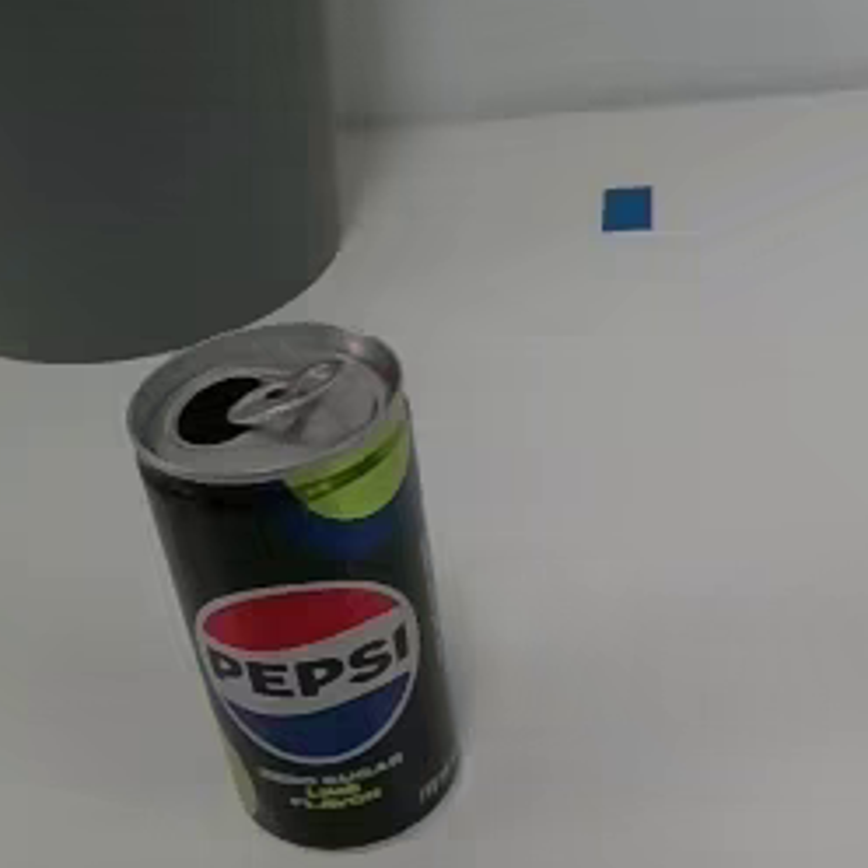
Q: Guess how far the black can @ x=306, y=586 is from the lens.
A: 25.1 cm
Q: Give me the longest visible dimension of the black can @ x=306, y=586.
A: 11.2 cm
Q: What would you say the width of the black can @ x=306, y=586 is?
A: 4.8 cm
